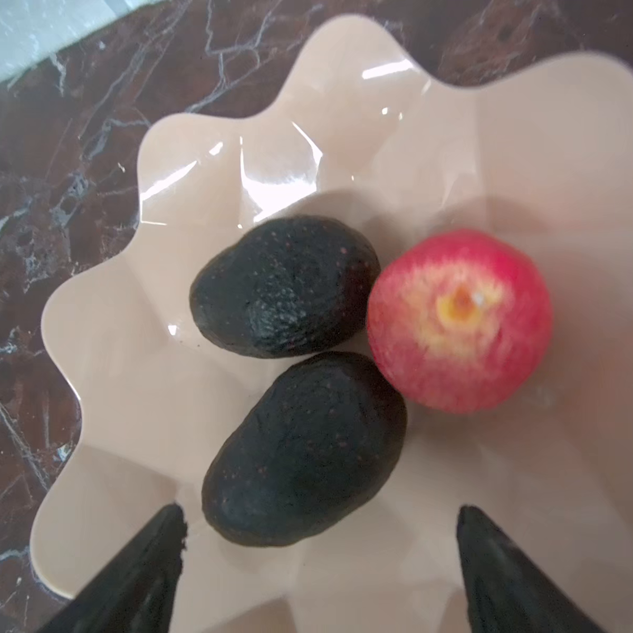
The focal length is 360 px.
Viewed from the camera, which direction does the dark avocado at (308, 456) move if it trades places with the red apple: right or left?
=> right
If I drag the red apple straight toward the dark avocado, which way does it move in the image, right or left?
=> left
